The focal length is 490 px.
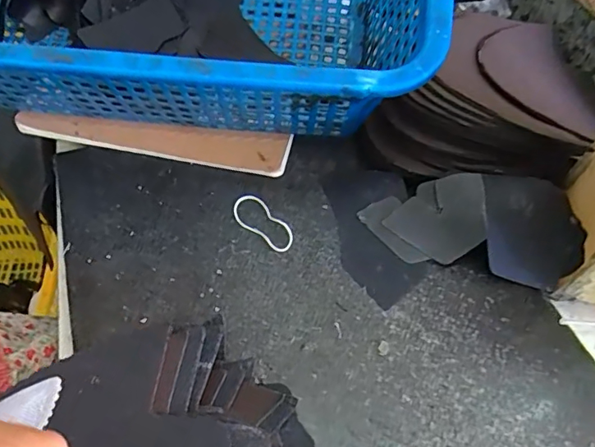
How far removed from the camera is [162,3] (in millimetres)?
474

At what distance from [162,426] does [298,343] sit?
11.9 centimetres

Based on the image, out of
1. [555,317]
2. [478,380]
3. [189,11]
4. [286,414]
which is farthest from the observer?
[189,11]

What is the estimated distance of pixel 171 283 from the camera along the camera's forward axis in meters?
0.367

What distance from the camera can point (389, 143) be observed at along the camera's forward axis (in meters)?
0.430

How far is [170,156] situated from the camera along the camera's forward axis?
0.442m

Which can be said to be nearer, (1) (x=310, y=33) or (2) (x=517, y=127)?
(2) (x=517, y=127)

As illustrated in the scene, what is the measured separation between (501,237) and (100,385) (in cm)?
29.6

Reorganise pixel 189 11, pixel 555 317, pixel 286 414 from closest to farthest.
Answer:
pixel 286 414 → pixel 555 317 → pixel 189 11

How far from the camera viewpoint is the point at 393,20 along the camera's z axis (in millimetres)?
428

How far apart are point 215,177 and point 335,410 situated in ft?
0.728

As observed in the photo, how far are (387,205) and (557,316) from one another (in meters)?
0.148

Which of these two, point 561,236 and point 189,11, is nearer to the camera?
point 561,236

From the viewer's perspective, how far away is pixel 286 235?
1.297 feet

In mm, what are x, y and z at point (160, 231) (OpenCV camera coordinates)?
(-112, 6, 393)

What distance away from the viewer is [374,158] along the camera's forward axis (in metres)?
0.435

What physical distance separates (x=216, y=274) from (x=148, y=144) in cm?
15.5

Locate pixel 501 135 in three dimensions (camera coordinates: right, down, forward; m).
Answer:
(0.159, -0.069, 0.398)

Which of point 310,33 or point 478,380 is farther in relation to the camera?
point 310,33

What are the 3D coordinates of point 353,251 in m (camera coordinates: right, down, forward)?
(0.044, 0.022, 0.396)

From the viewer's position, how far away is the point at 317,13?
504 mm

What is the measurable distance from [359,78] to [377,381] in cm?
20.1

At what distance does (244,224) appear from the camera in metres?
0.401
